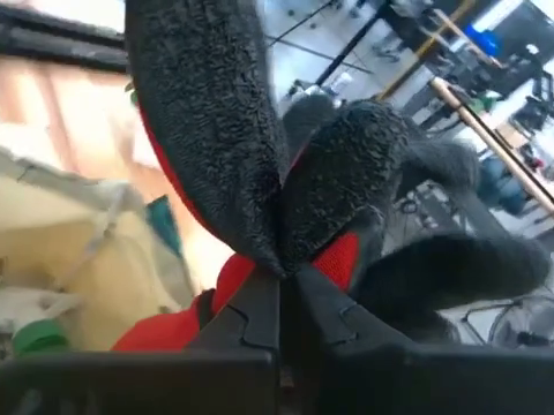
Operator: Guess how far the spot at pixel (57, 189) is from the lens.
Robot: approx. 19 centimetres
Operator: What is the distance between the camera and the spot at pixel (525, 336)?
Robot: approx. 226 centimetres
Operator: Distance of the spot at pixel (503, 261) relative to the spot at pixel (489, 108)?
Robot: approx. 277 centimetres
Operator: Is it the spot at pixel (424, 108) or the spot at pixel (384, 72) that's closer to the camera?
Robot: the spot at pixel (424, 108)
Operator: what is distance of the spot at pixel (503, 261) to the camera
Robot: approx. 11 centimetres
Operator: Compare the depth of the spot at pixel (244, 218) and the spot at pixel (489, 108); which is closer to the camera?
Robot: the spot at pixel (244, 218)
